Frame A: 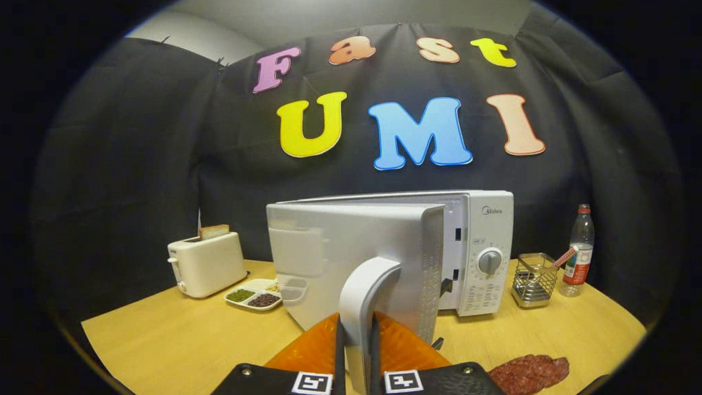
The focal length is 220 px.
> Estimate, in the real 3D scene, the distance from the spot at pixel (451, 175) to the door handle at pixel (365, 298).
67.5 centimeters
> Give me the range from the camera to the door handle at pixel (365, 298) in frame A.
10.4 centimeters
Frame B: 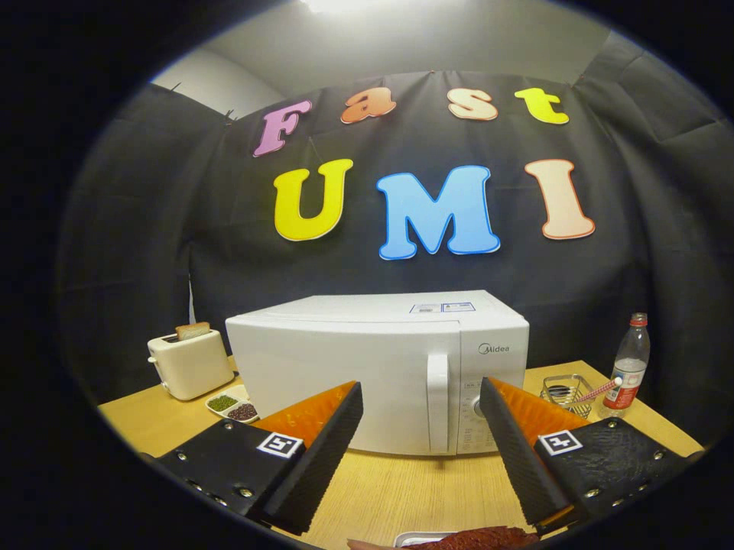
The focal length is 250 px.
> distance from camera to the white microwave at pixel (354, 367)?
25.6 centimeters
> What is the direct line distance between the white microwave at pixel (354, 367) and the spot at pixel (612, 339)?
66.3 centimeters
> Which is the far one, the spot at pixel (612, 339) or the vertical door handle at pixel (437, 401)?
the spot at pixel (612, 339)
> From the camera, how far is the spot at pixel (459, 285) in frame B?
62.1 centimeters
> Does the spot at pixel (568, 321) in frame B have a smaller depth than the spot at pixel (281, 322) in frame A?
no
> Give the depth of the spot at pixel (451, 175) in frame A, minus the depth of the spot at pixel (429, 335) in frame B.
45.1 centimeters
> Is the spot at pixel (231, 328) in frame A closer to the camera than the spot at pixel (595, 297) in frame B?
yes
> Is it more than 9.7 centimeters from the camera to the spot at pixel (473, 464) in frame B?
yes
